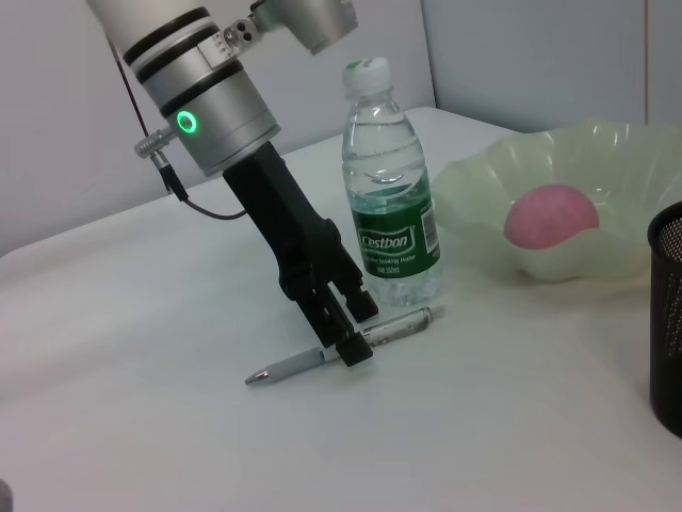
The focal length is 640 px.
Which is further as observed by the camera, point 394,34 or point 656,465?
point 394,34

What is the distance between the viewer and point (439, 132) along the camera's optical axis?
0.830 metres

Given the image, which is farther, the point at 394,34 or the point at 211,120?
the point at 394,34

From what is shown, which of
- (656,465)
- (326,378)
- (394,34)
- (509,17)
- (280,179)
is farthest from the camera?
(394,34)

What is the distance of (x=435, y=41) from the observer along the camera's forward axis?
901 millimetres

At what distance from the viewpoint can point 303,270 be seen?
40.2 centimetres

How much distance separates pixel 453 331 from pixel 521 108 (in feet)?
1.351

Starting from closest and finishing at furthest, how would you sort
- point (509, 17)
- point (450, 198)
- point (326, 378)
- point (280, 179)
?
1. point (280, 179)
2. point (326, 378)
3. point (450, 198)
4. point (509, 17)

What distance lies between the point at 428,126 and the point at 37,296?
514 millimetres

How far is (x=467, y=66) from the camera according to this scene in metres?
0.849

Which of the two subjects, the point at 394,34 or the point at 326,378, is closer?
the point at 326,378

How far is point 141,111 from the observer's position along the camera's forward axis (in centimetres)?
80.9

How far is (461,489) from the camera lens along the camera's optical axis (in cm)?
33.6

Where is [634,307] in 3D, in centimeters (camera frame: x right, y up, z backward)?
(19.1, -3.4, -43.5)

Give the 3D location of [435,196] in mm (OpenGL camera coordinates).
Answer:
(70, 49, -520)

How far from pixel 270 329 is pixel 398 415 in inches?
6.03

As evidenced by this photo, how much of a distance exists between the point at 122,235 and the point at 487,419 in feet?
1.727

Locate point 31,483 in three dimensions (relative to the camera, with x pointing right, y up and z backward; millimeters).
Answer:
(-200, -143, -410)

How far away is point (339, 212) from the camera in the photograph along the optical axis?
67.8 cm

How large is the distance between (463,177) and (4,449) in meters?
0.411

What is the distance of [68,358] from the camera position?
0.535 metres

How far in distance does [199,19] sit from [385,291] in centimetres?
23.8

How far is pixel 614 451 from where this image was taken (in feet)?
1.101
